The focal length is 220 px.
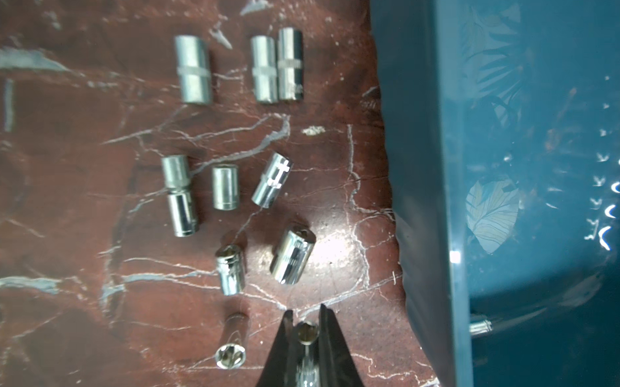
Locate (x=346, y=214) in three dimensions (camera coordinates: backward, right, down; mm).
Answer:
(-153, 25, 13)

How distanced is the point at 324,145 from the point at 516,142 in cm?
11.7

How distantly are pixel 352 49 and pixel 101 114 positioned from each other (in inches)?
6.97

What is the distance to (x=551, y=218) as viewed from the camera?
0.491ft

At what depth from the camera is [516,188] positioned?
143 millimetres

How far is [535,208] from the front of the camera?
0.147 metres

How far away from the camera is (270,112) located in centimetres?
13.7

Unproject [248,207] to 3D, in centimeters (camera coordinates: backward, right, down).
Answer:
(-15.1, -4.2, 0.9)

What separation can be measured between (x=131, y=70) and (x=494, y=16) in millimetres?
223

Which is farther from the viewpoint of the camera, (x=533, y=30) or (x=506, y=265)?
(x=506, y=265)

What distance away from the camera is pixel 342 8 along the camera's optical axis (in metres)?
0.127

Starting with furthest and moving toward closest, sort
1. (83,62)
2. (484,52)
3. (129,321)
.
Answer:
1. (129,321)
2. (83,62)
3. (484,52)

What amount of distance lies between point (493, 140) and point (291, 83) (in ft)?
0.409

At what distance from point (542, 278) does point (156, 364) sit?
30.4 cm

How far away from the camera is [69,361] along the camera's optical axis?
178 millimetres

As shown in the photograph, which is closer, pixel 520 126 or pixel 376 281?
pixel 520 126

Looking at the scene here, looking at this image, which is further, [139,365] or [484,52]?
[139,365]

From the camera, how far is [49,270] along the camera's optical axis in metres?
0.171

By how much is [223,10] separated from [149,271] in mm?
184

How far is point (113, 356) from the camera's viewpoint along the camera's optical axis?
7.16 inches

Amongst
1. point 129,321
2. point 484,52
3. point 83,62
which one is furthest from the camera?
point 129,321

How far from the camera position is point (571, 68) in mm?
130

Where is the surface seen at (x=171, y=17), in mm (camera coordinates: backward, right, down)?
(-137, -87, -103)
